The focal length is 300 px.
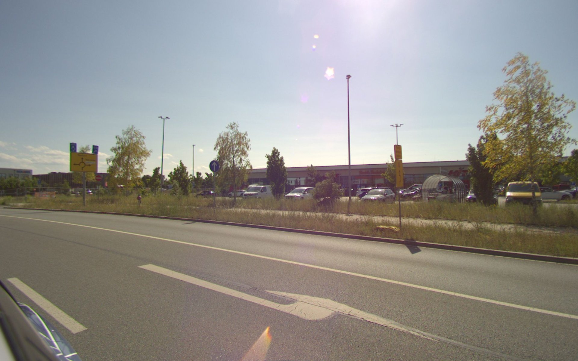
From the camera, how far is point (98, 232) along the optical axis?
994 centimetres

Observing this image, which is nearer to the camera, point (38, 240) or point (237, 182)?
point (38, 240)

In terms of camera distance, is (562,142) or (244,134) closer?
(562,142)

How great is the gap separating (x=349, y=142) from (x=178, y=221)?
1525 centimetres

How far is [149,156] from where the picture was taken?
3267 cm

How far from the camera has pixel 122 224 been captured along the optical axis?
12.6 metres

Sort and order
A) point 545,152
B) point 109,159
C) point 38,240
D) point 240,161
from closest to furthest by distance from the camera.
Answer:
point 38,240
point 545,152
point 240,161
point 109,159

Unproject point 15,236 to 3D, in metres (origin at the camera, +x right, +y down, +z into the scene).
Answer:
(-8.10, 1.68, 9.05)

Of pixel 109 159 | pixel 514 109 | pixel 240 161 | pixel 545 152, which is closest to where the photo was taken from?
pixel 545 152

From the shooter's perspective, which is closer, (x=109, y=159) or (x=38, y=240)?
(x=38, y=240)

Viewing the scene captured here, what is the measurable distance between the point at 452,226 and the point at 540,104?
277 inches

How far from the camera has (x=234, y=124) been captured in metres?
23.6

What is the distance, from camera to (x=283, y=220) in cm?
1209

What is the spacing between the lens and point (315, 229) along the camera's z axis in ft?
34.5

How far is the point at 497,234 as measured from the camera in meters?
8.26

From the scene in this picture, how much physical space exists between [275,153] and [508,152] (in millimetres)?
18307

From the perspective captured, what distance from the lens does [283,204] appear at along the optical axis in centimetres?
1897

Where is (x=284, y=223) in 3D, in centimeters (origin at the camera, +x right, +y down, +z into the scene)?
(-1, 162, 1130)

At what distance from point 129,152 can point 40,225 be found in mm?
20580

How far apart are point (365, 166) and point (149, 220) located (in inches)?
2096

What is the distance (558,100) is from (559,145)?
1.79 m

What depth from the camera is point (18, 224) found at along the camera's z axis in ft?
40.8

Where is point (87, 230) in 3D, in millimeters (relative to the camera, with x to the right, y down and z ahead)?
(-6803, 1710, 10355)
